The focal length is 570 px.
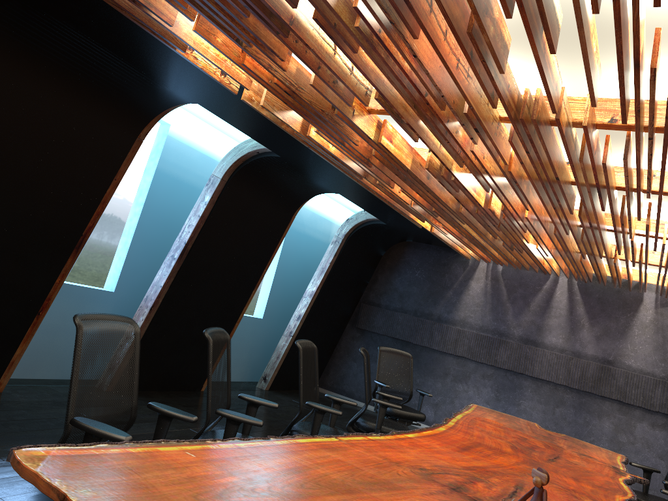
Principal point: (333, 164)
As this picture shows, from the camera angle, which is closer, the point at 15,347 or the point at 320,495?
the point at 320,495

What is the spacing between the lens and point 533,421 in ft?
29.1

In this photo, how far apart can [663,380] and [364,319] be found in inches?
189

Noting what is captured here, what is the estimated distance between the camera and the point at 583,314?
9.02 metres

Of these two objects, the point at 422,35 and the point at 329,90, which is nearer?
the point at 422,35

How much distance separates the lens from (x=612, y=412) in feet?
27.7

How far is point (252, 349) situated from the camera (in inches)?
380

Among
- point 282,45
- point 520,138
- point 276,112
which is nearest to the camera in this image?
point 282,45

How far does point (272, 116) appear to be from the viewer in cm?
485

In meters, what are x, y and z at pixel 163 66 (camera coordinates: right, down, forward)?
(-1.37, -0.79, 4.59)

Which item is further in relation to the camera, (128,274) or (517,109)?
(128,274)

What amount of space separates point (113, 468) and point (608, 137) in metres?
3.44

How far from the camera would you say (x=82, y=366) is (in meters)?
2.72

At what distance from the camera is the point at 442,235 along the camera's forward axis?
28.1 ft

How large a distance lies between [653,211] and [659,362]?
2987mm

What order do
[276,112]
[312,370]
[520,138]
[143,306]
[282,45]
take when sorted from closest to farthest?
1. [282,45]
2. [520,138]
3. [276,112]
4. [312,370]
5. [143,306]

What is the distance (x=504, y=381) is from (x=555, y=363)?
86cm

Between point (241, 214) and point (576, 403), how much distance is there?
19.3 feet

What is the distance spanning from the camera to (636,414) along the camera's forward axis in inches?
326

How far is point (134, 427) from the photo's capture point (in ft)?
17.9

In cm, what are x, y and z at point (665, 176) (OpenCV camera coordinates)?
(269, 10, 463)

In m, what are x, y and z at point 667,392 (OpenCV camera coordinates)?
(4.77, 3.26, 8.20)

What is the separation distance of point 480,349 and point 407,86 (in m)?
7.31
